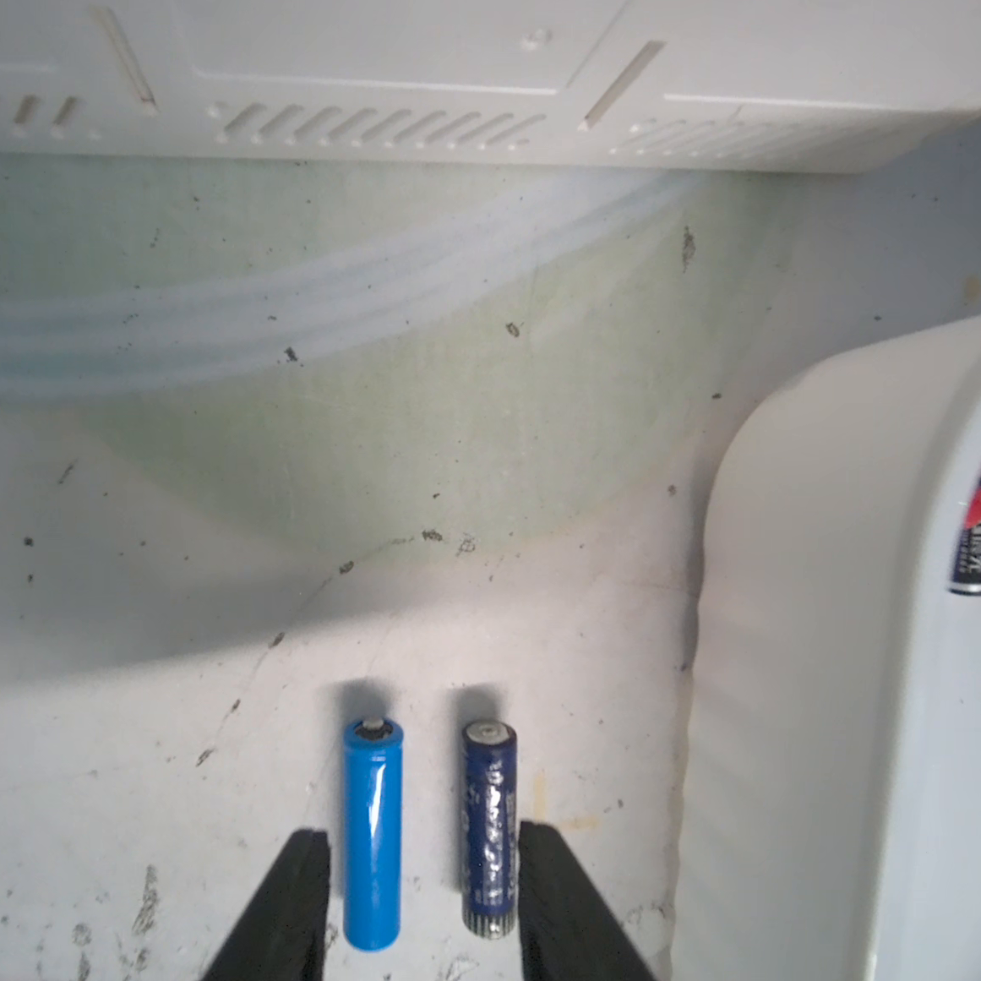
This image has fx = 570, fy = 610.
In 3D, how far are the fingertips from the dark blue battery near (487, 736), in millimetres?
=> 42 millimetres
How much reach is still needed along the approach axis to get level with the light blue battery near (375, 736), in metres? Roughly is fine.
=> 0.03 metres
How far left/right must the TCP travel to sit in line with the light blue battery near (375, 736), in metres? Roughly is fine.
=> 0.01 metres to the left
